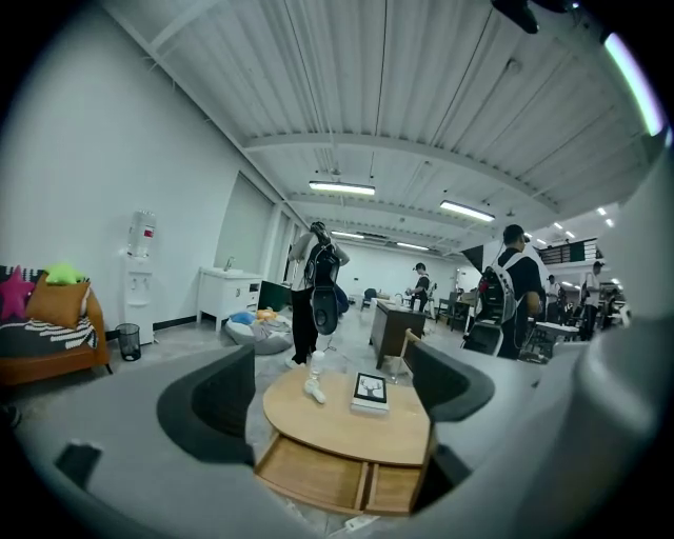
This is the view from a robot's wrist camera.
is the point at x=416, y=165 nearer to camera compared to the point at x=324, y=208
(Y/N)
Y
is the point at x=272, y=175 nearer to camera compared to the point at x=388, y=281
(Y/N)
Y
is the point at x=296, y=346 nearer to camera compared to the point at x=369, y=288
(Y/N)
Y
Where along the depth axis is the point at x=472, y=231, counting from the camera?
~329 centimeters
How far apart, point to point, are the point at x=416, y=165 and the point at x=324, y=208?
~257 centimeters
